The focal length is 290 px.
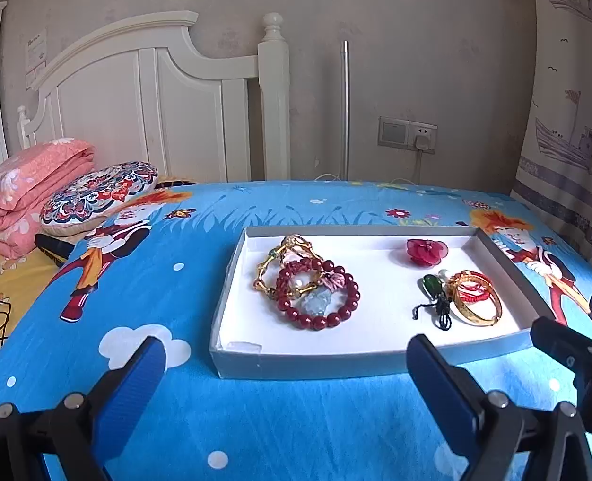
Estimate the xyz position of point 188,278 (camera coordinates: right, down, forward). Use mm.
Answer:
(-110, 39, 283)

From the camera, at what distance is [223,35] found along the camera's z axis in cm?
71.7

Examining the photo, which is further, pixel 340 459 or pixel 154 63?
pixel 154 63

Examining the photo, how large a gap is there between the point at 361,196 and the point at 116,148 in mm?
961

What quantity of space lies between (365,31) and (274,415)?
87.0 cm

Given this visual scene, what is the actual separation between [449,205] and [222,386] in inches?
17.83

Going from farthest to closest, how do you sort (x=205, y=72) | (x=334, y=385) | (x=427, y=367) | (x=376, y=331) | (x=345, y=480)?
1. (x=205, y=72)
2. (x=376, y=331)
3. (x=334, y=385)
4. (x=345, y=480)
5. (x=427, y=367)

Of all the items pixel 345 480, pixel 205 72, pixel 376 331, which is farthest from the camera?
pixel 205 72

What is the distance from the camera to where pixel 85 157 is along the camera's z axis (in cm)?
91.0

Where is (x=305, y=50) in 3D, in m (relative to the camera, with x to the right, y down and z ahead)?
(0.032, -0.542, 0.706)

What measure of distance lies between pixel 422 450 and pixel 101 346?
257 mm

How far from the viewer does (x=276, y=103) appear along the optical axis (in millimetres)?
739

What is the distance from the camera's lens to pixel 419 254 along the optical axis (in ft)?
0.924

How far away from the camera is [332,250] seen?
0.312 metres

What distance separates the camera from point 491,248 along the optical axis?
0.285 m

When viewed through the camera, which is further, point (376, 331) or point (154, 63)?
point (154, 63)

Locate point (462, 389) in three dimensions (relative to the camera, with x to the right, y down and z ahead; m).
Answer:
(0.050, 0.043, 0.067)

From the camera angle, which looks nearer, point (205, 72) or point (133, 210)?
point (133, 210)

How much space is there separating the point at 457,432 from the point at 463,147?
2.864ft

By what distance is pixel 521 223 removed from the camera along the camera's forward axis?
16.09 inches

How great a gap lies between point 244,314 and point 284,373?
0.073 metres

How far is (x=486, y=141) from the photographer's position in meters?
0.701

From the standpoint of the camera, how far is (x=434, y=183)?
806 millimetres
